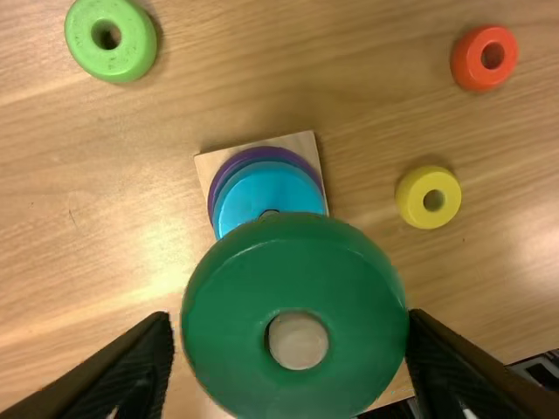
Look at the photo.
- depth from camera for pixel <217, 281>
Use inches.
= 3.0
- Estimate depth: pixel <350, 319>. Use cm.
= 7.7
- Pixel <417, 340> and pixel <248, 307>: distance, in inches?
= 1.5
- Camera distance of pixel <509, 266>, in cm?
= 29.7
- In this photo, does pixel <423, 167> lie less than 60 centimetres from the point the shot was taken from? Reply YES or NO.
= YES
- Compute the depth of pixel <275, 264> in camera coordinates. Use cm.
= 7.5
